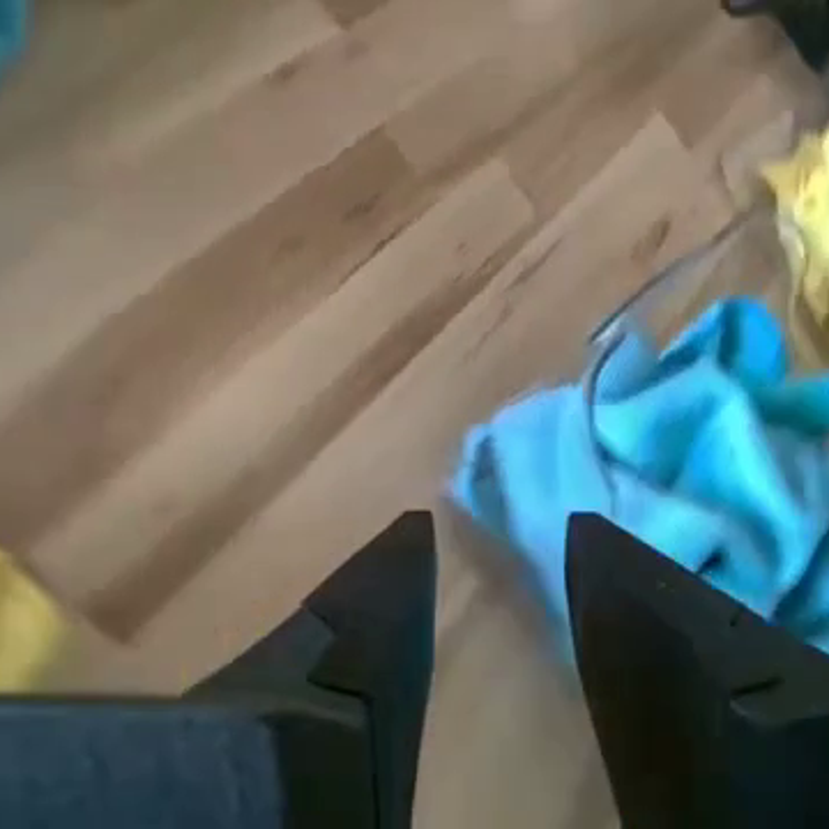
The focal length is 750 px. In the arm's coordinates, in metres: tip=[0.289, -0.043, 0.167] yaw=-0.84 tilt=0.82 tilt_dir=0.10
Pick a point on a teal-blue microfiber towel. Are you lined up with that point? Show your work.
Teal-blue microfiber towel: at (719, 475)
Spot straight below the gripper: (190, 599)
Error right in the image ≈ 0.155 m
Error up in the image ≈ 0.044 m
Image right, in the arm's axes = (cos(yaw), sin(yaw)) = (cos(-0.84), sin(-0.84)) = (0.667, -0.745)
Image up, in the arm's axes = (-sin(yaw), cos(yaw)) = (0.745, 0.667)
Move = error right * image right + error up * image up = 0.155 * (0.667, -0.745) + 0.044 * (0.745, 0.667) = (0.136, -0.086) m
Target = tip + move = (0.289, -0.043) + (0.136, -0.086) = (0.425, -0.129) m
Length of the move = sqrt(0.136^2 + (-0.086)^2) = 0.161 m
Lined up (within 0.02 m)? 0.161 >= 0.02, so no
